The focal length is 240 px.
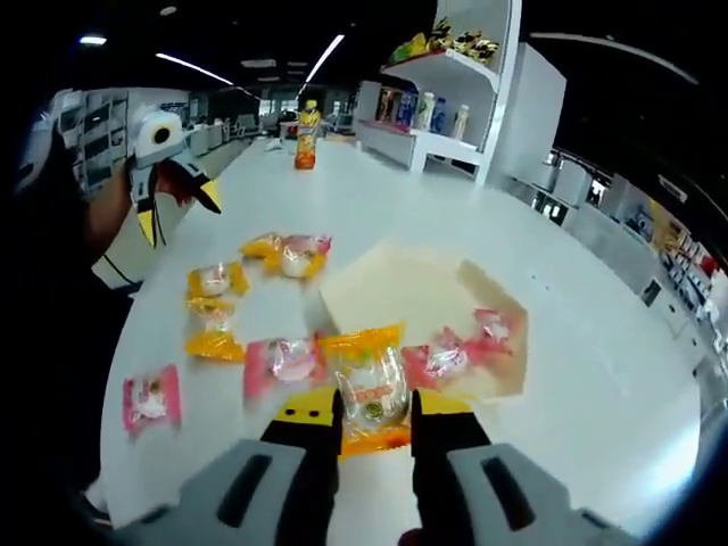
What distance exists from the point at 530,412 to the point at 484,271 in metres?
0.176

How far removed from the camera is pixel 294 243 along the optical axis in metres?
0.286

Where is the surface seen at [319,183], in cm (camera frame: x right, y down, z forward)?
(-13.9, -22.7, 56.0)

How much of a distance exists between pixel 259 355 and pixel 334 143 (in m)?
1.411

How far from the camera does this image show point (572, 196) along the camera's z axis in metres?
1.599

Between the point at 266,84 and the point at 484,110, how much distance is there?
5.926 metres

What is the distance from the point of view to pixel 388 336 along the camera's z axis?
0.399ft

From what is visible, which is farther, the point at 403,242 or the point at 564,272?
the point at 564,272

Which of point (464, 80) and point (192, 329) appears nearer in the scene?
point (192, 329)

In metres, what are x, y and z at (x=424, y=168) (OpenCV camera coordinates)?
(0.221, -0.466, 0.971)

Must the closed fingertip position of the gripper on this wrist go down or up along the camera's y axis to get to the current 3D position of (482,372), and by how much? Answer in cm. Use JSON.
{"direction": "down", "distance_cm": 2.9}

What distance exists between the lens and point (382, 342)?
11.9cm

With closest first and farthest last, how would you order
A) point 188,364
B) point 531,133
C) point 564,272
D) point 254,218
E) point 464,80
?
point 188,364
point 254,218
point 564,272
point 464,80
point 531,133

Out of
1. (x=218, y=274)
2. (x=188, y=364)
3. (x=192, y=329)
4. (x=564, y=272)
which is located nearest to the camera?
(x=188, y=364)

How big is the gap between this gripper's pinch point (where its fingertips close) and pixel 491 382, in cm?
9.9

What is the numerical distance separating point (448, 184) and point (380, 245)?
0.641 meters

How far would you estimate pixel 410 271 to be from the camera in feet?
0.967

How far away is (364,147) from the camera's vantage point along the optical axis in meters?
1.193

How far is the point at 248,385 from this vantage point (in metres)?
0.152

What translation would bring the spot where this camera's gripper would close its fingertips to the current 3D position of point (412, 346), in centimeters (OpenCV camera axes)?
(1.9, 0.3, 6.0)

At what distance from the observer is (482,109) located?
2.595ft

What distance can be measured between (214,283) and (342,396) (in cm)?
18.6

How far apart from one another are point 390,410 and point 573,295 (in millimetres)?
450

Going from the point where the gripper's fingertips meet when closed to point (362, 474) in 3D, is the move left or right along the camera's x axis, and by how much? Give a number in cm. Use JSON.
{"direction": "left", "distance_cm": 1.9}

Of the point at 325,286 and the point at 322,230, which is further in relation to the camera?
the point at 322,230

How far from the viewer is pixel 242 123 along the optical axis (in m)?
4.222

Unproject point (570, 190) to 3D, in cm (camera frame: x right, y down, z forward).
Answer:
(185.6, -79.7, 160.6)
